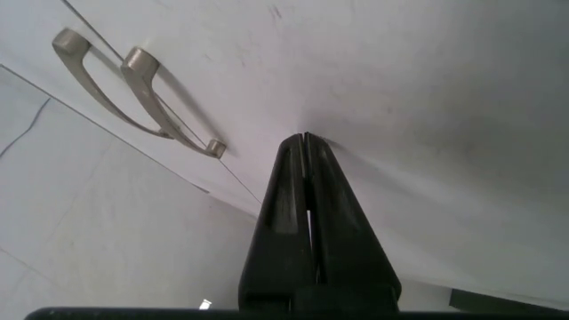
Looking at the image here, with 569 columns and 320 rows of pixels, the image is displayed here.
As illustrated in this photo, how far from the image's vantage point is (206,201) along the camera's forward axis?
0.797 m

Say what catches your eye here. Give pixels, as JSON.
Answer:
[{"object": "handles", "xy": [133, 89]}]
